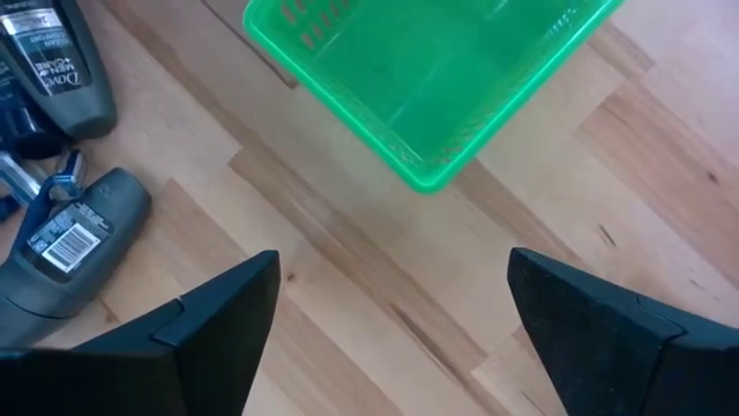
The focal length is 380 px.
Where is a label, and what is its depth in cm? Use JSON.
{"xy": [77, 230], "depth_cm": 19.9}
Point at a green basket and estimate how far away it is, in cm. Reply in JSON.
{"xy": [424, 68], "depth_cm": 20.5}
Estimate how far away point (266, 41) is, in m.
0.156
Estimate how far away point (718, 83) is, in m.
0.193
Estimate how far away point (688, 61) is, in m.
0.194
